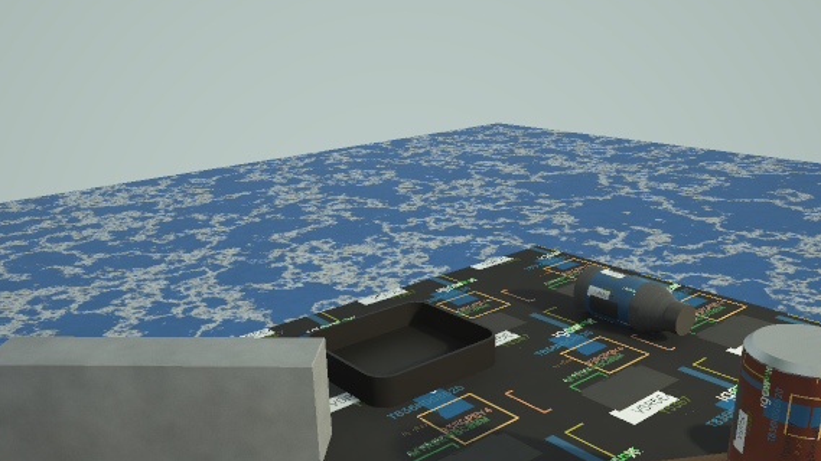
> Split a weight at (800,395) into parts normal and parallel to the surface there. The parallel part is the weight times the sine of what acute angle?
90°.
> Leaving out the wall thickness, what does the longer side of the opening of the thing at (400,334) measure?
13.3 cm.
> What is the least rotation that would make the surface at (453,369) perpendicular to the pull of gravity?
90°.
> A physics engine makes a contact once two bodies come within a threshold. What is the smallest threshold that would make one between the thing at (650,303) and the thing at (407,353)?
12.6 cm.
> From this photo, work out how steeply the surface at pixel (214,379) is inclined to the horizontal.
90°.
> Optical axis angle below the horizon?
16°.
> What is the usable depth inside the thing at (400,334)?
2.4 cm.
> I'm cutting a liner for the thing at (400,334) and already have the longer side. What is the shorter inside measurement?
11.6 cm.
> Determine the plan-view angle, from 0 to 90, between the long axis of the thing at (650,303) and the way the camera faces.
37°.
